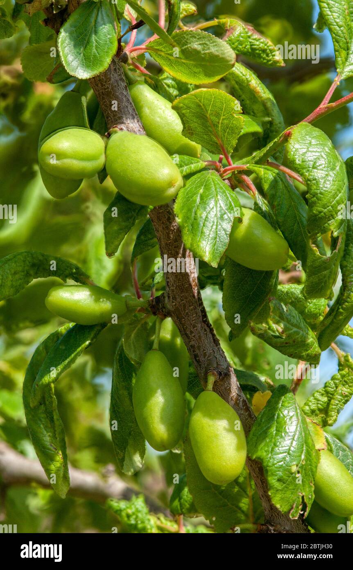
Question: I'd like to know the distance between the green plum at (x=159, y=402) and the green leaf at (x=320, y=203). Report lengths in centimetres.
Answer: 8.7 centimetres.

Question: I'd like to know the distance between point (x=185, y=286) and point (x=346, y=261). Report lengths in centimetres.
Answer: 5.9 centimetres.

Question: I'd like to know the distance between point (x=157, y=384) and point (x=293, y=226). Report lengths in centimetres.
Answer: 7.2 centimetres.

Question: camera to the green leaf at (x=320, y=203) distance pls
Report lengths in centimetres.
Answer: 29.3 centimetres.

